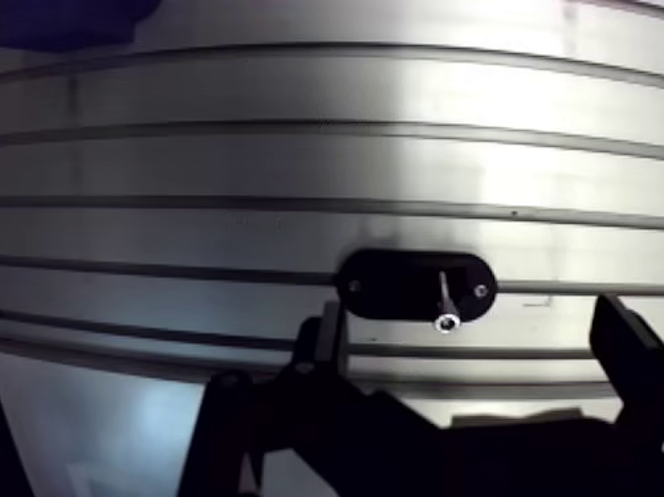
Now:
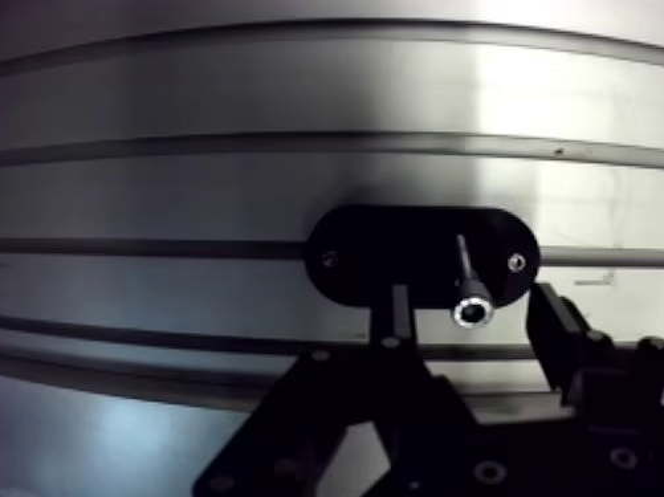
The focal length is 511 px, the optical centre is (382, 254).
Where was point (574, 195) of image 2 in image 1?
[524, 244]
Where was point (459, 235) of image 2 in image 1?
[441, 271]
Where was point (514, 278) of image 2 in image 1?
[478, 302]
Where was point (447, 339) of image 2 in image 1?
[431, 342]
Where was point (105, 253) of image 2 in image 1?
[186, 276]
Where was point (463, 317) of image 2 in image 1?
[441, 327]
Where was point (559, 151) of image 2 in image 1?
[515, 213]
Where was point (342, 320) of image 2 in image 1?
[361, 328]
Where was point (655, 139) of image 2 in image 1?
[585, 204]
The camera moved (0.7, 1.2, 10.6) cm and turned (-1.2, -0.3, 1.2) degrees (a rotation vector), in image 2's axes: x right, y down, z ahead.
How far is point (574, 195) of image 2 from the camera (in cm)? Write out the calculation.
Same point in image 1: (524, 244)
Lens distortion: too large to triangulate
Depth ≈ 22.1 cm
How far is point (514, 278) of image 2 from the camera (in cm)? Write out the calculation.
Same point in image 1: (478, 302)
Lens distortion: small
With the camera's turn undone = (478, 302) rotated by (1.2, 0.3, -1.2) degrees = (481, 289)
Shift in x = 481 - 514 = -33 px
Pixels from centre = 481 - 382 = 99 px
Depth = (focal length · move right - pixels from centre · move ahead) / shift = (511 · 0.7 - 99 · 10.6) / (-33) = (357.7 - 1049.4) / (-33) = -691.7 / (-33) = 21.0 cm
